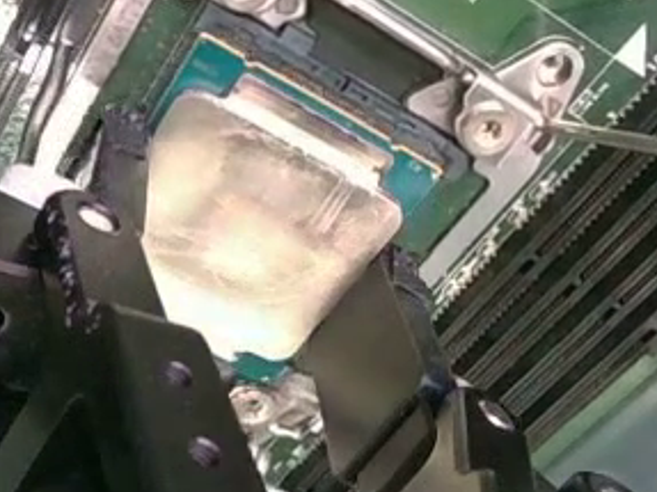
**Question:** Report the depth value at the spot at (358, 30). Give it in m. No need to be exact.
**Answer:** 0.14 meters

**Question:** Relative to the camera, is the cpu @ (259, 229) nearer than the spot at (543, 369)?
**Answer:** yes

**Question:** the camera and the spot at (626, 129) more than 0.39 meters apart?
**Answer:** no

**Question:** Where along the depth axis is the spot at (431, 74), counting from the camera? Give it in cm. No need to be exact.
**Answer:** 15 centimeters

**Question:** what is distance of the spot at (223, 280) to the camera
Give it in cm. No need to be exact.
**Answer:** 15 centimeters

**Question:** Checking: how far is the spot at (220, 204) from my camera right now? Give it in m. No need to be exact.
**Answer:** 0.14 meters

